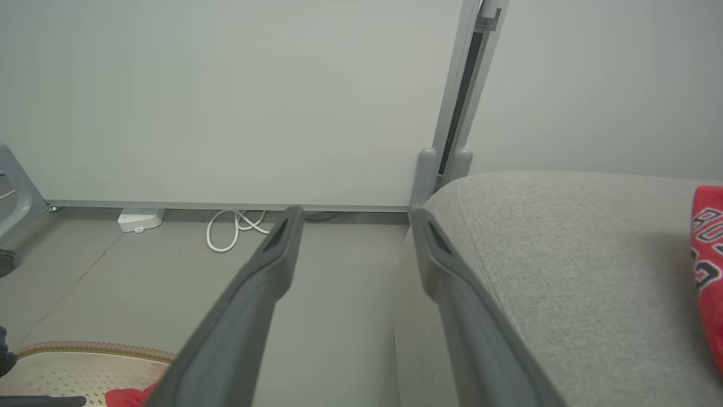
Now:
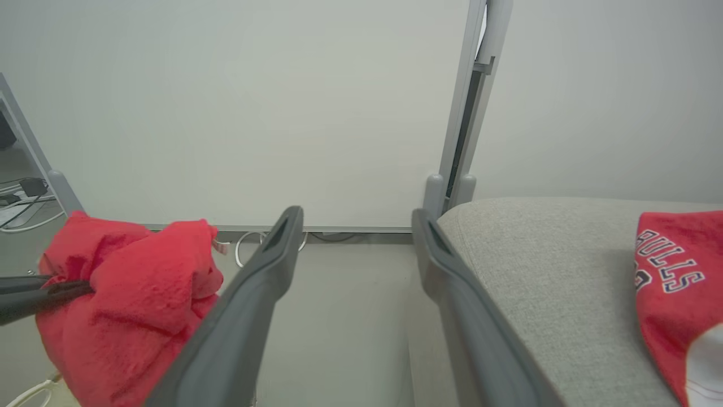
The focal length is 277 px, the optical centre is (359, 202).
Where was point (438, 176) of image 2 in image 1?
[431, 150]
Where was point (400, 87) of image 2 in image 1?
[391, 42]
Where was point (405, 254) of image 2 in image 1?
[394, 234]
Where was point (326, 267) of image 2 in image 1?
[307, 249]
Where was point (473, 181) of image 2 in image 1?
[469, 156]
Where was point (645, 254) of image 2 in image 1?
[708, 239]
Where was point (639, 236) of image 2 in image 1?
[697, 216]
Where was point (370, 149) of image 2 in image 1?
[355, 117]
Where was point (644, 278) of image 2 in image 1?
[710, 271]
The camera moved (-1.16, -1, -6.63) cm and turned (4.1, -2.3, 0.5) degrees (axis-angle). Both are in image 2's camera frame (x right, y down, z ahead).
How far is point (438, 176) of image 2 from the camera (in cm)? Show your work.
In image 1: (431, 150)
Lens distortion: small
Without the rotation = (431, 150) rotated by (-4.1, 2.3, -0.5) degrees = (442, 169)
Disparity in y = 169 - 176 = -7 px, too small to triangulate
Estimated depth ≈ 66.2 cm
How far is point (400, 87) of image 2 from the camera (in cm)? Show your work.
In image 1: (391, 42)
Lens distortion: small
Without the rotation = (391, 42) rotated by (-4.1, 2.3, -0.5) degrees = (400, 66)
Disparity in y = 66 - 87 = -21 px
Pixels from centre = 66 - 202 = -136 px
Depth = (focal length · move down - pixels from centre · move ahead) / disparity = (277 · (-1) - (-136) · (-6.63)) / (-21) = (-277 - 901.68) / (-21) = -1178.68 / (-21) = 56.1 cm
